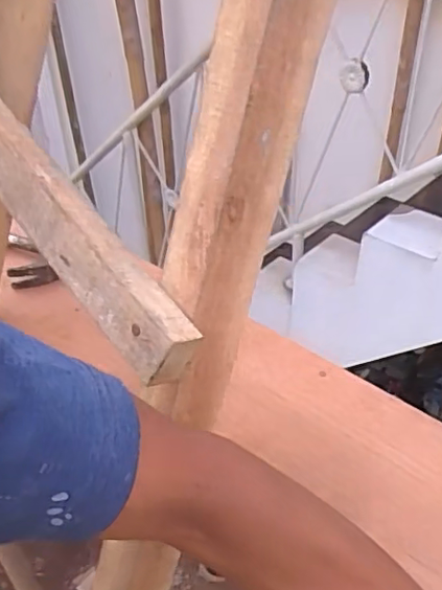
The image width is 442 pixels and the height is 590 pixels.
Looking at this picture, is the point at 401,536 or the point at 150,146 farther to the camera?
the point at 150,146

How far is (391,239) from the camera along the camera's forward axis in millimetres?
1838

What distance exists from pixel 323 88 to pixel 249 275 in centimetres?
157.7

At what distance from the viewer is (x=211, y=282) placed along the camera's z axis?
0.398 metres

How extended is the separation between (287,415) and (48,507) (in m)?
0.304

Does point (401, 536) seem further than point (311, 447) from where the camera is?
No

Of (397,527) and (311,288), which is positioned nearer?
(397,527)

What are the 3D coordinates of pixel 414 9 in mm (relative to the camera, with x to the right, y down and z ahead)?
(707, -1005, 2321)

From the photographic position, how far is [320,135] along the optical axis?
196.3 cm

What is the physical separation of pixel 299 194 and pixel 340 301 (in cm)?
38.9

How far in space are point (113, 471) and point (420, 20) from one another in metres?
2.399

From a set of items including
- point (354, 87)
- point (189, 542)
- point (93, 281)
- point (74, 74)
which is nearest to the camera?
point (189, 542)

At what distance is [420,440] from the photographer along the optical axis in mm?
494

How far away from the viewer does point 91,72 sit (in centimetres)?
248.6

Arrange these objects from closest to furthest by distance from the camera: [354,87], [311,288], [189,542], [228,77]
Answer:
[189,542]
[228,77]
[354,87]
[311,288]

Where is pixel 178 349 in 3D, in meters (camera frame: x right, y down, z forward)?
(-0.025, 0.035, 0.374)

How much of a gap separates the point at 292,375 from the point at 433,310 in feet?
4.472

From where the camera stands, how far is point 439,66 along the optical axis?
2.418 m

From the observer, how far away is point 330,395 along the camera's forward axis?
0.541 metres

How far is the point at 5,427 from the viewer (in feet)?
0.788

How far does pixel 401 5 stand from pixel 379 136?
2.659 feet

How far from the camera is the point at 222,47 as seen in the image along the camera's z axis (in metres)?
0.374

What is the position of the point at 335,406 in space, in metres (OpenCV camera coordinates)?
(0.104, 0.101, 0.531)
